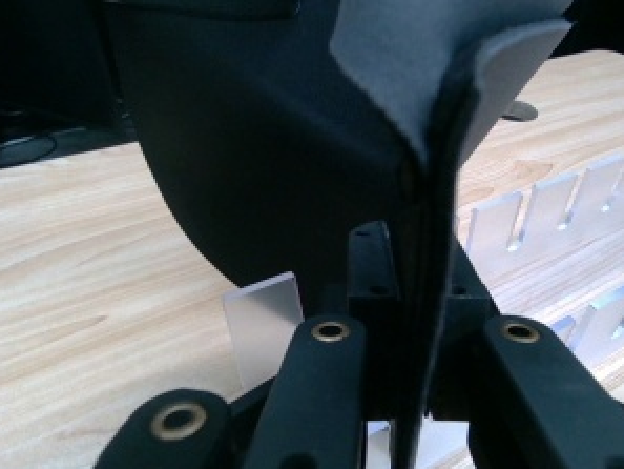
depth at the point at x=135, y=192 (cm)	32
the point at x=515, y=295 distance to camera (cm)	24
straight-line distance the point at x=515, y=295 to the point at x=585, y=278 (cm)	5
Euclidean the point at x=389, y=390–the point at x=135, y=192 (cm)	28
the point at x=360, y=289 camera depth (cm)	8
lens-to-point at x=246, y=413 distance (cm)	7
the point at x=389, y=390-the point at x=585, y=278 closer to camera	point at x=389, y=390
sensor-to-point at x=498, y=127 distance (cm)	40
